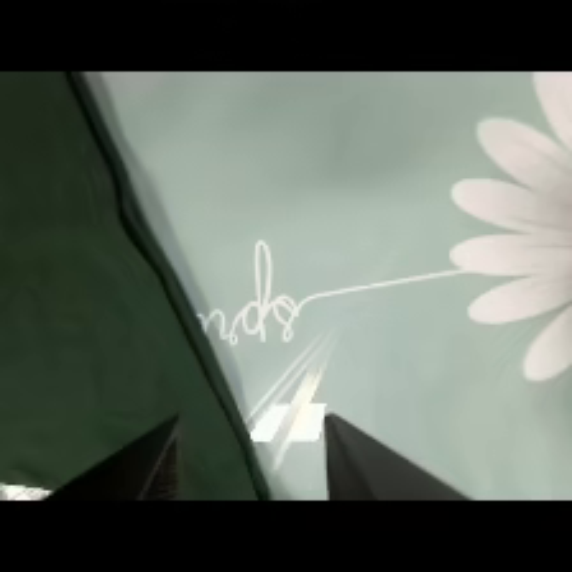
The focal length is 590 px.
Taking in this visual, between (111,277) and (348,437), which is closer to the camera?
(348,437)

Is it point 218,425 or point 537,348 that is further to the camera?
point 218,425

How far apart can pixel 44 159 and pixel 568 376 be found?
0.810ft

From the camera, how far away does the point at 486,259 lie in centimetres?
20.7

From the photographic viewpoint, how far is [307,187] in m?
0.226

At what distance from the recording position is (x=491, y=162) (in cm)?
19.1

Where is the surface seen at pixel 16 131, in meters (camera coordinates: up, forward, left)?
(0.090, 0.283, 0.112)

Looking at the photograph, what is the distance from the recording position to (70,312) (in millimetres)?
324

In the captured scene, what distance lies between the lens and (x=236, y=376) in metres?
0.294

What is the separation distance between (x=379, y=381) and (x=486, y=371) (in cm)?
4.5

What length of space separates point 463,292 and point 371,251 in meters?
0.037

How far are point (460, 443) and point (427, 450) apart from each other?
0.016 m

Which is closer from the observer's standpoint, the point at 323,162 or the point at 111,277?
the point at 323,162

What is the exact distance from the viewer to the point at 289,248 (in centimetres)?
24.3

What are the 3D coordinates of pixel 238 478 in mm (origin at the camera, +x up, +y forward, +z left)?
(-91, 331, 5)

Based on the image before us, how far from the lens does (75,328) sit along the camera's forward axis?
1.074 feet

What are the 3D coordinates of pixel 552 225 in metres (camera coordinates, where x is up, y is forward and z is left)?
(0.030, 0.192, -0.099)

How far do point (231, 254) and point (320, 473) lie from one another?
123 millimetres

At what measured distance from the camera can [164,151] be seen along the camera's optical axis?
249mm

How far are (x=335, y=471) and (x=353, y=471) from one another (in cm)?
1.9

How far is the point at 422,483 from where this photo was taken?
14.0 cm
